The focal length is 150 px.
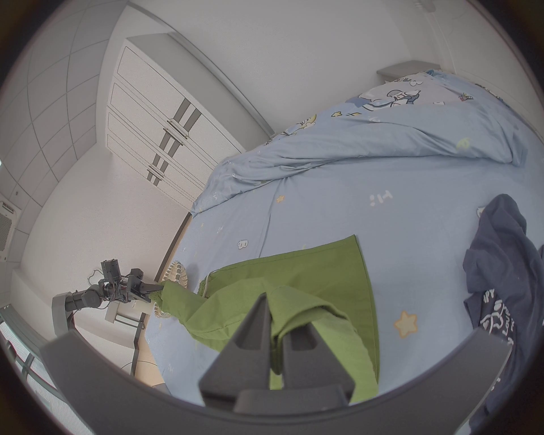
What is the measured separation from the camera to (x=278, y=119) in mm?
1293

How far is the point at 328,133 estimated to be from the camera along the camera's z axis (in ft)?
1.273

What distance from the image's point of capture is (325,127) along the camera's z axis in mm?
431

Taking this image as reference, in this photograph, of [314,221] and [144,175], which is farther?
[144,175]

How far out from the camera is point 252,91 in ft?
3.588

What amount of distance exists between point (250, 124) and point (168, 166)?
3.289ft

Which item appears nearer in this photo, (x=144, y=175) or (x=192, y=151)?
(x=192, y=151)

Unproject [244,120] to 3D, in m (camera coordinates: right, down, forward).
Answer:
(-0.245, -0.878, 1.156)

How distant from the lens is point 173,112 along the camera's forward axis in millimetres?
877

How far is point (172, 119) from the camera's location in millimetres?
925

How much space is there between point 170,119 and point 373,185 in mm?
1452

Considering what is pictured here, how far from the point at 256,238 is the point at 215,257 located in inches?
8.50

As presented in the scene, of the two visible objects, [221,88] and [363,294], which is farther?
[221,88]

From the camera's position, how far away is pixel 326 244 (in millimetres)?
290

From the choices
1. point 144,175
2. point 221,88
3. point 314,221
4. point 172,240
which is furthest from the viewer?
point 172,240

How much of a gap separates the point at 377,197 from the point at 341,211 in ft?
0.278

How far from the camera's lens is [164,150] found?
1197 mm

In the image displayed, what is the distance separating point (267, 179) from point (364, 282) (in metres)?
0.504

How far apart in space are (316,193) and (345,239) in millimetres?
171

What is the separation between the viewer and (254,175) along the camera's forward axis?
0.635m

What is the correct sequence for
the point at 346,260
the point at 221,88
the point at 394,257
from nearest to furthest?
the point at 394,257 → the point at 346,260 → the point at 221,88

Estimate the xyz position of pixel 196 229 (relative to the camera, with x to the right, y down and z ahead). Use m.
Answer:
(-0.494, 0.076, 0.896)

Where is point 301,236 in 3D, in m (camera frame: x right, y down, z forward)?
(0.072, 0.045, 0.347)
